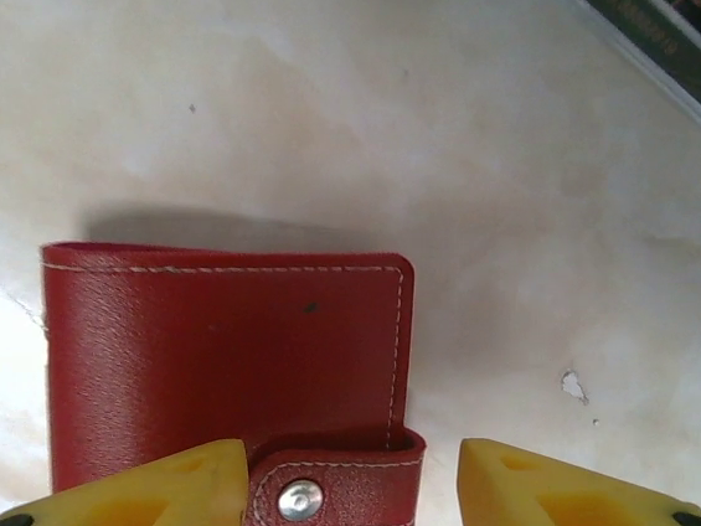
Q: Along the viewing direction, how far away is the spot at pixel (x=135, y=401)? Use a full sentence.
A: From the lens, the spot at pixel (x=135, y=401) is about 0.092m away.
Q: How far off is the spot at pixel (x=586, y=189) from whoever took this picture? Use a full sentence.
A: From the look of it, the spot at pixel (x=586, y=189) is 0.124m from the camera.
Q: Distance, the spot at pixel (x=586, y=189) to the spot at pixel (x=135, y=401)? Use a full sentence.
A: Going straight from the spot at pixel (x=586, y=189) to the spot at pixel (x=135, y=401) covers 0.115m.
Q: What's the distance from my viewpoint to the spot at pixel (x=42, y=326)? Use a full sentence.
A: The camera is separated from the spot at pixel (x=42, y=326) by 0.107m.
